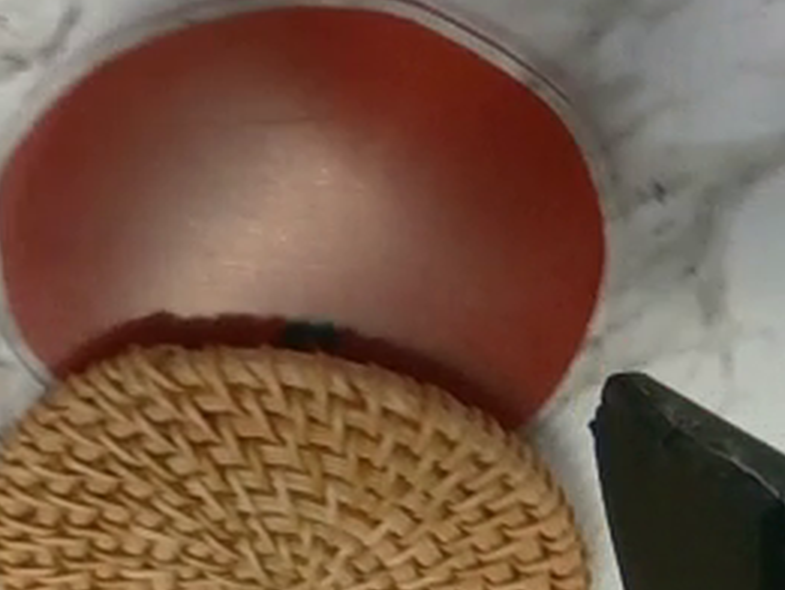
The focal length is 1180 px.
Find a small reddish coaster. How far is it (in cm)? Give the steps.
Pixel: (302, 197)
Edge pixels: (5, 164), (603, 227)
Apparent size = √((603 - 5)² + (227 - 164)²) = 601 px
Real size ≈ 8.2 cm
Distance = focal length · real size / apparent size = 1180 · 8.2 / 601 = 16.1 cm
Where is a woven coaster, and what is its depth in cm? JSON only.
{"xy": [287, 558], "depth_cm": 18.8}
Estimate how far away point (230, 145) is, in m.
0.158
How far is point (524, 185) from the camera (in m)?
0.156
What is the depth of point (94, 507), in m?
0.188
